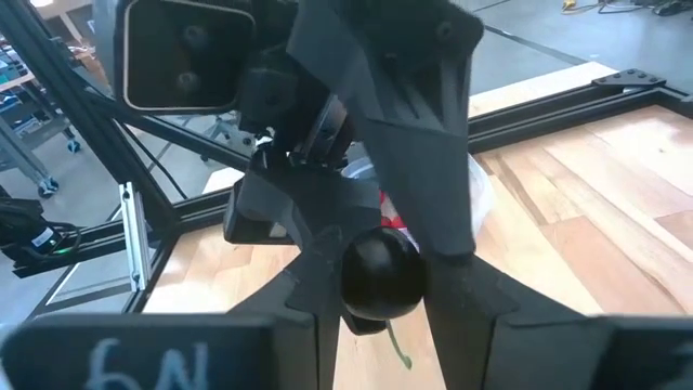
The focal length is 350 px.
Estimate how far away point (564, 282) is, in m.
0.307
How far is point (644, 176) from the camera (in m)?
0.382
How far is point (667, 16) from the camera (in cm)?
269.8
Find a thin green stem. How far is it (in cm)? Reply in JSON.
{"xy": [401, 354], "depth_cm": 29.5}
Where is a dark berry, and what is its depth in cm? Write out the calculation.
Location: (380, 274)
Opposite edges: (383, 225), (383, 321)
Size in the image = 321 − 225 = 96 px
Actual size ≈ 2.6 cm
Distance from the camera = focal length × actual size ÷ size in the image = 350 × 2.6 ÷ 96 = 9.5 cm
